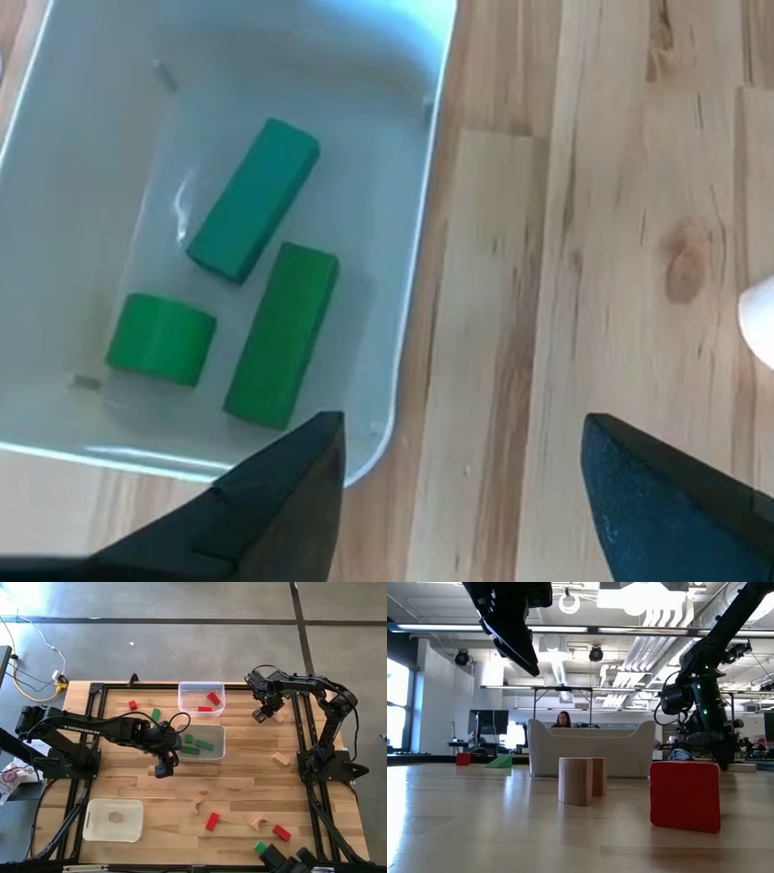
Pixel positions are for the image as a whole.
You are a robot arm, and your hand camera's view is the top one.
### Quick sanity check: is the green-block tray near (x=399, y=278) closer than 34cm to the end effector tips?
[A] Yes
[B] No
A

